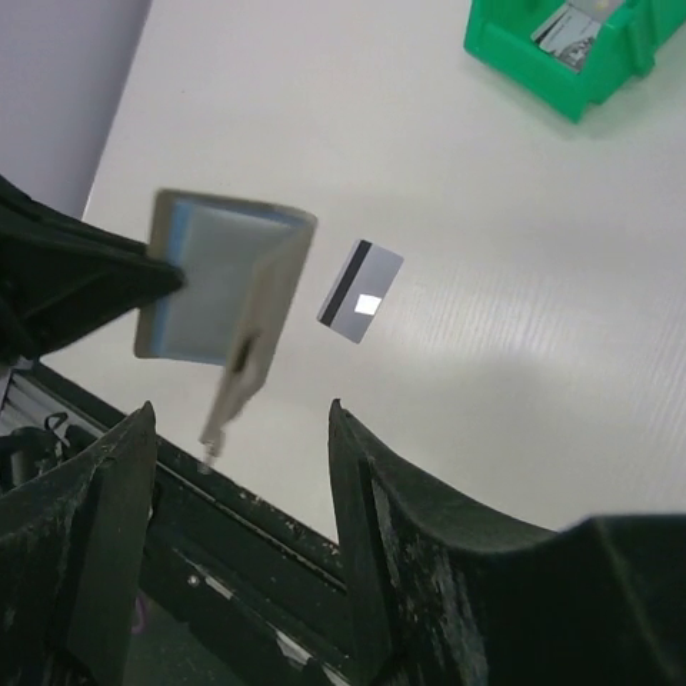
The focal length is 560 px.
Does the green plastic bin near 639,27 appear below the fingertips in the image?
no
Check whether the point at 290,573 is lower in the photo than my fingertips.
yes
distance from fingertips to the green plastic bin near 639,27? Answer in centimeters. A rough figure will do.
37
